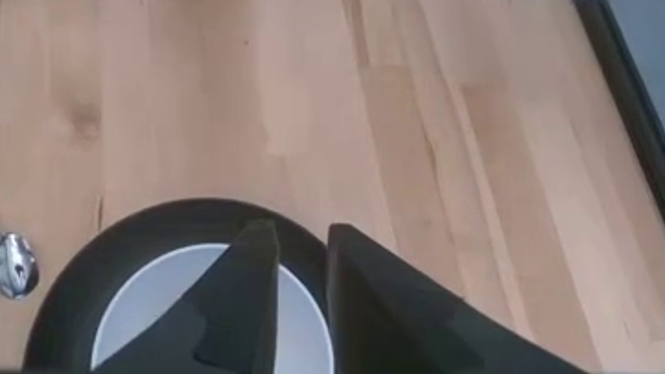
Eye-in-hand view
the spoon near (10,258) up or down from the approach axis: down
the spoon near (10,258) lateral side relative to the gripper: left
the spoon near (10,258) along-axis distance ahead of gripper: 0.31 m
